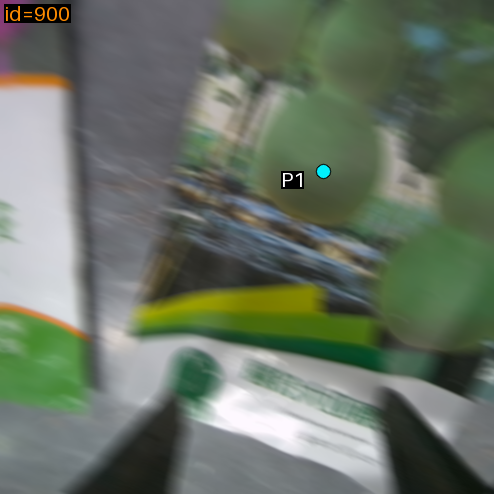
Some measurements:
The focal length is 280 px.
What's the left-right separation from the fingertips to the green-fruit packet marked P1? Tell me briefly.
1.2 centimetres to the right, approximately.
